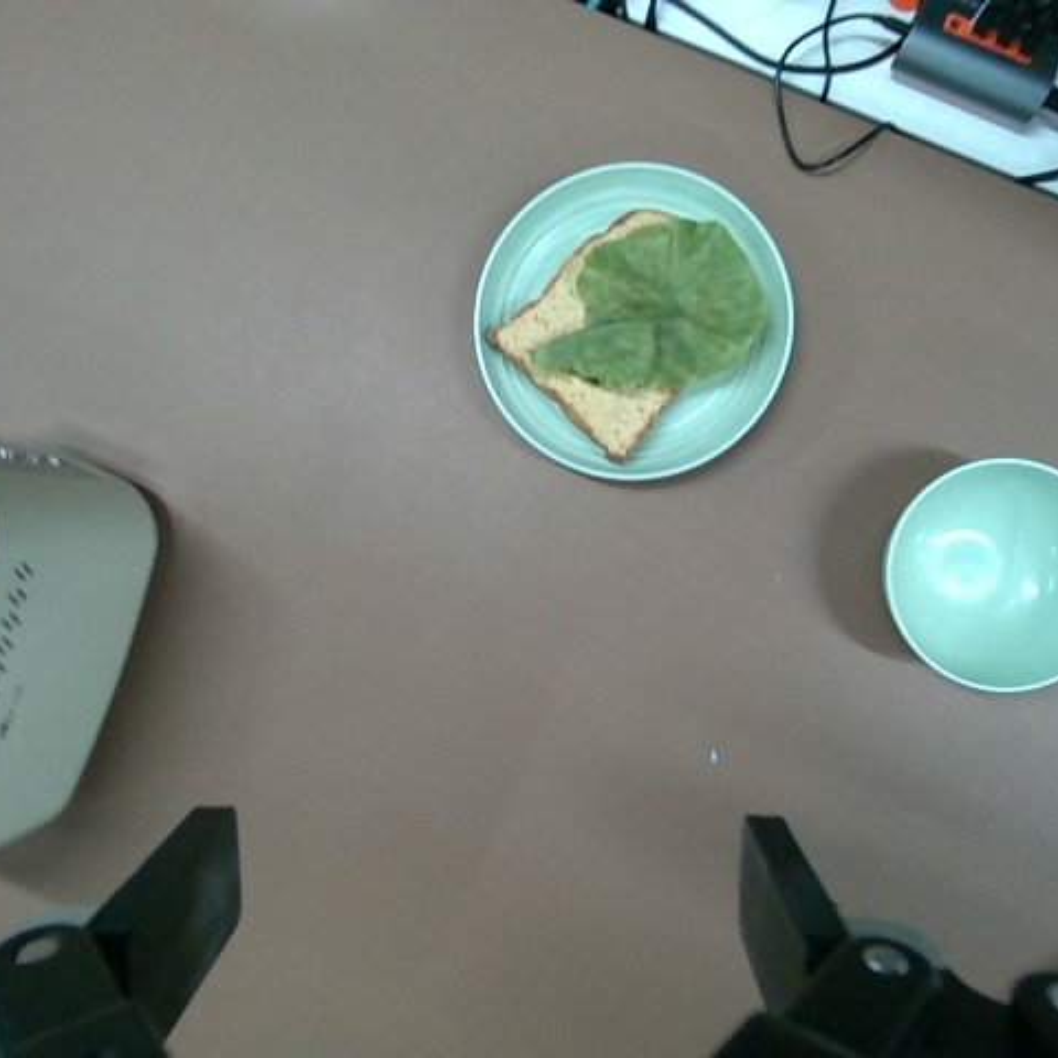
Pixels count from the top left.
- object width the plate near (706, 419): 20 centimetres
